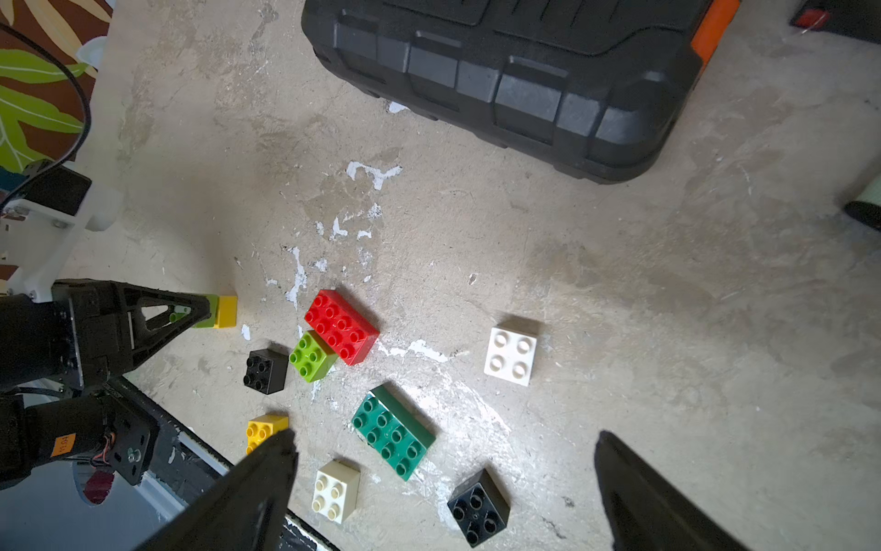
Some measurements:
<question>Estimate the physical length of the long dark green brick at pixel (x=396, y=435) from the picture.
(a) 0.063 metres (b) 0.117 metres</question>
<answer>(a)</answer>
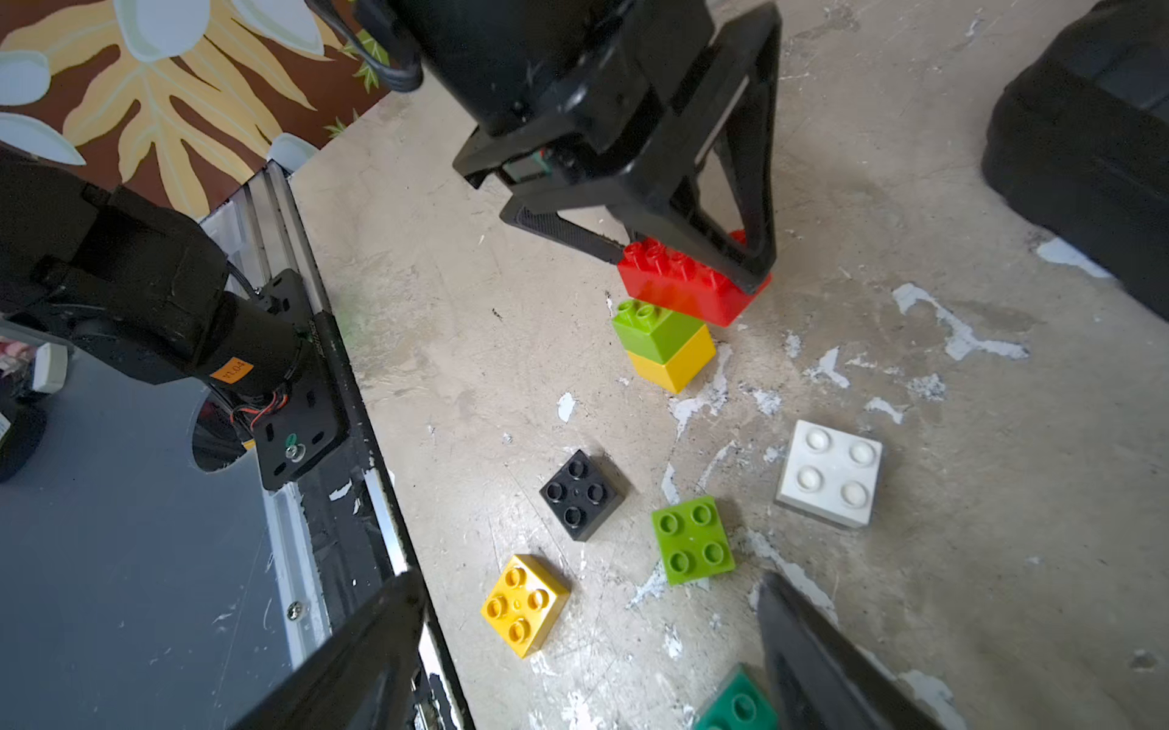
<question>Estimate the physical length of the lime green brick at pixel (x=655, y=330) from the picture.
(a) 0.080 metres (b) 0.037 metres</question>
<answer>(b)</answer>
